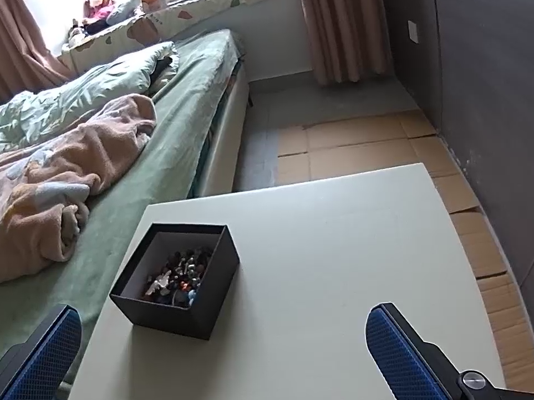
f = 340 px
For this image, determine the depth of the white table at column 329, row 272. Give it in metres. I'd estimate 0.356 m.
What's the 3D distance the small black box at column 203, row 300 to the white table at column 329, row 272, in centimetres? Roughly 14.0 cm.
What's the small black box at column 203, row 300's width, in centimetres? 12.1 cm, roughly.
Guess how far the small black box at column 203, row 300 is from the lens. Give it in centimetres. 32.8 cm.
